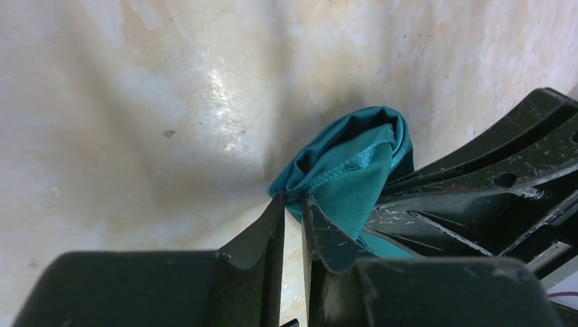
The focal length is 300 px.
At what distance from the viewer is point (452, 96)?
0.24 m

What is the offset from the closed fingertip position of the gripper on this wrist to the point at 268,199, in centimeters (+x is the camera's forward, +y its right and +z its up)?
(0.7, -1.3, 0.0)

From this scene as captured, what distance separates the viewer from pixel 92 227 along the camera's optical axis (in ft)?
0.36

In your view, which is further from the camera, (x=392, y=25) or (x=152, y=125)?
(x=392, y=25)

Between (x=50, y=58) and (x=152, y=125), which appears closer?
(x=50, y=58)

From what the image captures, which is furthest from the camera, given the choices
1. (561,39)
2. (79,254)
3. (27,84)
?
(561,39)

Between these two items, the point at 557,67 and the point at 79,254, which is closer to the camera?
the point at 79,254

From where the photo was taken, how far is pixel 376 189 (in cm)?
14.3

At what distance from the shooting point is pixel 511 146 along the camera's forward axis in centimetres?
14.6

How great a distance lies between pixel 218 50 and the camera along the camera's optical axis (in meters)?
0.12

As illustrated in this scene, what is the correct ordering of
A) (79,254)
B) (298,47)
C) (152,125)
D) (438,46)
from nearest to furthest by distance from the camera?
(79,254)
(152,125)
(298,47)
(438,46)

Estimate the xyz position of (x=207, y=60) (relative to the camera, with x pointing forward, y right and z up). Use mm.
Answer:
(117, -34, 41)

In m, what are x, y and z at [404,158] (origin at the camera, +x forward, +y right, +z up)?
(0.166, 0.062, 0.003)

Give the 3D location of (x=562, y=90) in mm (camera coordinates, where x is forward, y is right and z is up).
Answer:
(434, 400, 109)

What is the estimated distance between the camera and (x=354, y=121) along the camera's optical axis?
15.6 cm

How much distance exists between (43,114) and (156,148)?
0.04 m

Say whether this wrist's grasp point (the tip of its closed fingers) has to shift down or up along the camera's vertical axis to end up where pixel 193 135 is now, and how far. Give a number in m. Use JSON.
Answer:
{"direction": "up", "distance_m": 0.031}

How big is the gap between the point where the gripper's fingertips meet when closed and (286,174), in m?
0.01

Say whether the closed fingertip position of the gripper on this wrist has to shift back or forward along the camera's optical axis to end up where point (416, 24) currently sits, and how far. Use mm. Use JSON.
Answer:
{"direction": "forward", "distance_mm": 38}

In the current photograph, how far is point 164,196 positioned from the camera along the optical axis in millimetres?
122

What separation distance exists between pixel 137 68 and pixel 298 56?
71 mm

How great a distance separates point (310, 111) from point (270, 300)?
101 mm

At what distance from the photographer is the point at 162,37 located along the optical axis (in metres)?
0.10

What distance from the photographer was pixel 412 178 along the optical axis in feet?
0.53

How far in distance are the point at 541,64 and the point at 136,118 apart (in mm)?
439

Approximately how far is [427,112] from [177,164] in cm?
18.7

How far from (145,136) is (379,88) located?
0.14 metres
